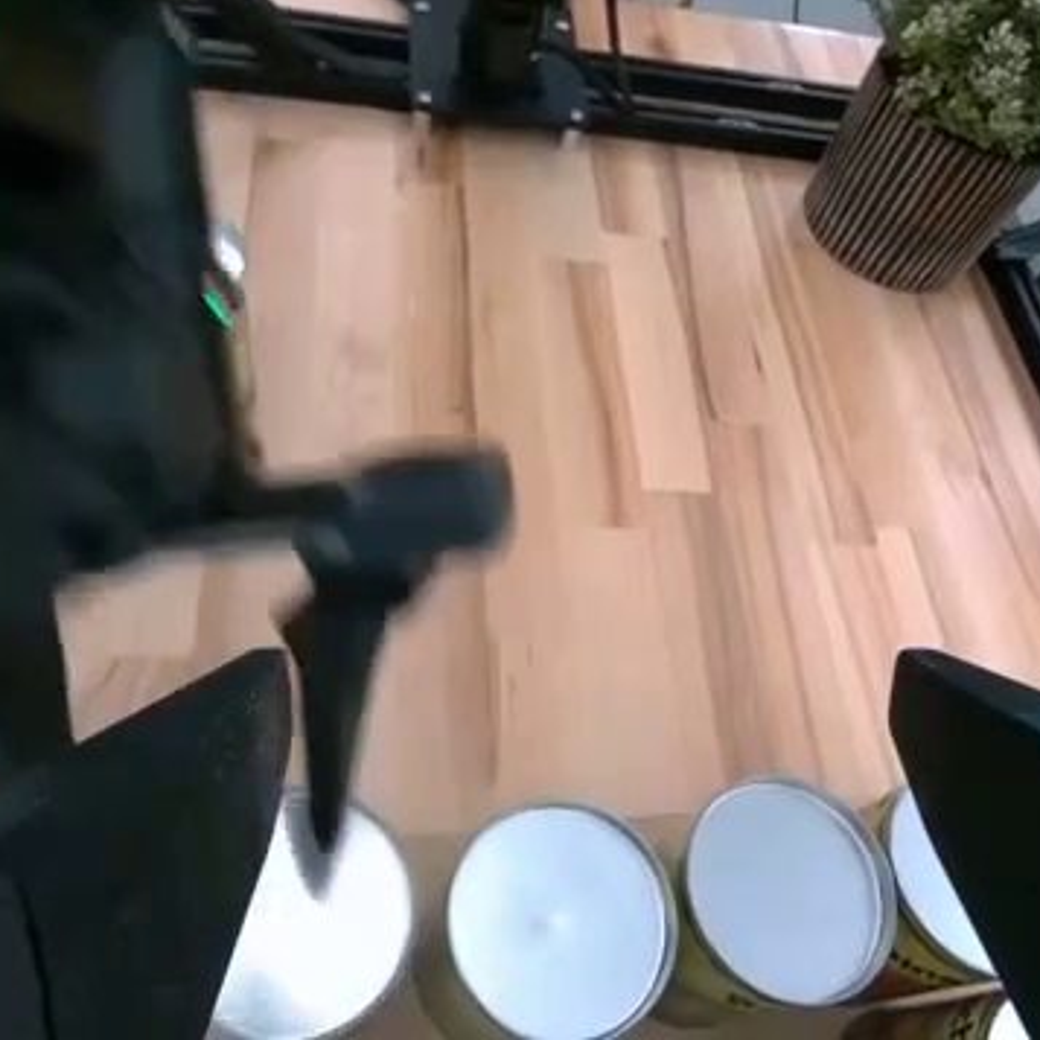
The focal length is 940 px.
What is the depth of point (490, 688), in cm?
45.2
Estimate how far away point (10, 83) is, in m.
0.156
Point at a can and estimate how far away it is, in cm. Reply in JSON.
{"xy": [546, 951], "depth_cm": 26.6}
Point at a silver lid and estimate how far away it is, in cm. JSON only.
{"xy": [788, 866], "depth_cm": 29.4}
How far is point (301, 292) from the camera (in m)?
0.559
